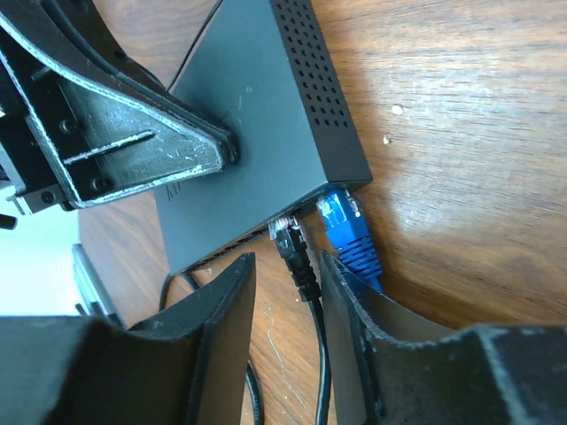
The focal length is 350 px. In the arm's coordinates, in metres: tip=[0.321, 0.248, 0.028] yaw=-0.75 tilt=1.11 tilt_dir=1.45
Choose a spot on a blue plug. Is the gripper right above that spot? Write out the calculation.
Blue plug: at (339, 210)
Where the gripper would land: (290, 259)
Error right in the picture ~ 0.029 m
Error up in the picture ~ 0.022 m
Picture right, in the arm's axes = (cos(yaw), sin(yaw)) = (cos(-0.75), sin(-0.75)) = (0.732, -0.682)
Picture up, in the arm's axes = (-sin(yaw), cos(yaw)) = (0.682, 0.732)
Move = error right * picture right + error up * picture up = 0.029 * (0.732, -0.682) + 0.022 * (0.682, 0.732) = (0.036, -0.004) m
Goal = tip + move = (0.321, 0.248) + (0.036, -0.004) = (0.357, 0.244) m
Length of the move = sqrt(0.036**2 + (-0.004)**2) = 0.036 m
Lined up (within 0.02 m)? 0.036 >= 0.02, so no
